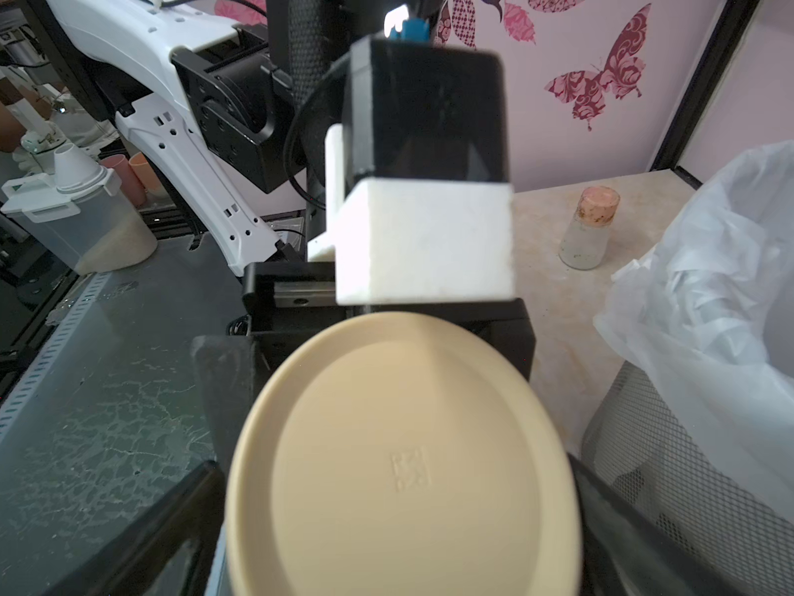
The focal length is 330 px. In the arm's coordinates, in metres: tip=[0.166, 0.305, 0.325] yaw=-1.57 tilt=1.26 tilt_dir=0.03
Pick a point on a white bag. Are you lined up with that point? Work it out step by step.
White bag: pixel (741, 313)
Going straight down, the gripper lands at: (389, 477)
Gap right in the image ~ 0.155 m
Gap up in the image ~ 0.066 m
Image right, in the arm's axes = (cos(yaw), sin(yaw)) = (cos(-1.57), sin(-1.57)) = (0.001, -1.000)
Image up, in the arm's axes = (-sin(yaw), cos(yaw)) = (1.000, 0.001)
Move = gap right * image right + gap up * image up = 0.155 * (0.001, -1.000) + 0.066 * (1.000, 0.001) = (0.066, -0.155) m
New position = tip + move = (0.166, 0.305) + (0.066, -0.155) = (0.232, 0.150) m
Length of the move = sqrt(0.066**2 + (-0.155)**2) = 0.168 m
Lined up (within 0.02 m)? 0.168 >= 0.02, so no
